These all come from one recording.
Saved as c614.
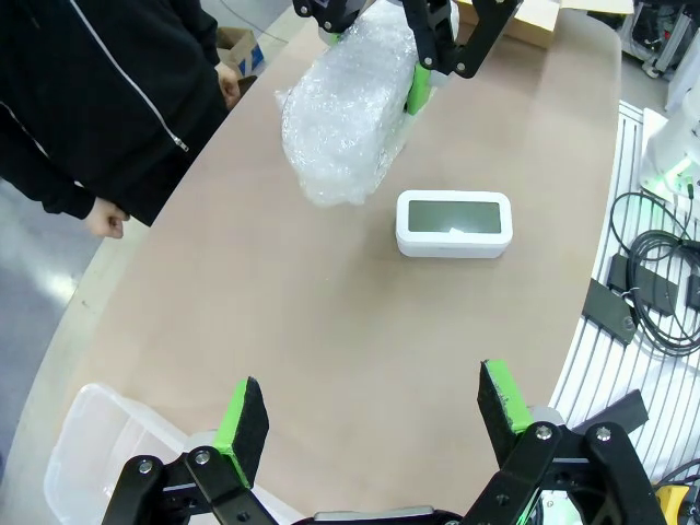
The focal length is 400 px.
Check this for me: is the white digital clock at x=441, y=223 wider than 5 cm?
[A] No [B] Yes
B
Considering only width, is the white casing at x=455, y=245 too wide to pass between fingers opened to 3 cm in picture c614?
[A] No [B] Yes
B
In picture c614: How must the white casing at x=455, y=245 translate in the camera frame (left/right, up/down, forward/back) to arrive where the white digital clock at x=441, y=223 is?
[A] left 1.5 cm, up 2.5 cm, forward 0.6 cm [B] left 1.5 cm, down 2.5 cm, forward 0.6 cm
A
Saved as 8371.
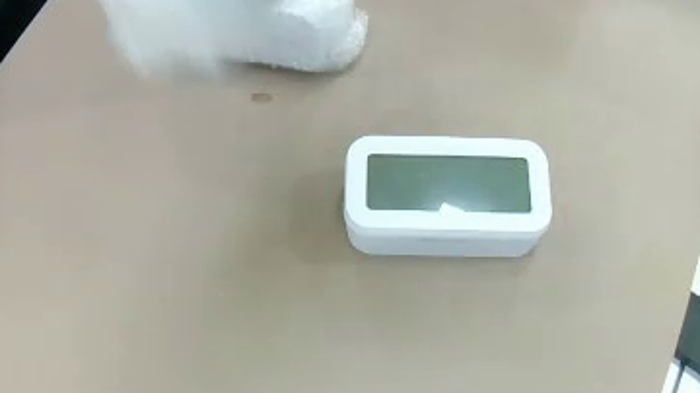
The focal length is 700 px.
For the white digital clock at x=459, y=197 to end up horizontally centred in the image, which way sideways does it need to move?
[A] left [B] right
A
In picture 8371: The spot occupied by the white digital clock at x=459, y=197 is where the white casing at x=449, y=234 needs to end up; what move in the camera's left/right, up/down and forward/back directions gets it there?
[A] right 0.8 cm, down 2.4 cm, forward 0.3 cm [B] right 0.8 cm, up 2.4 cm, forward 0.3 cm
B
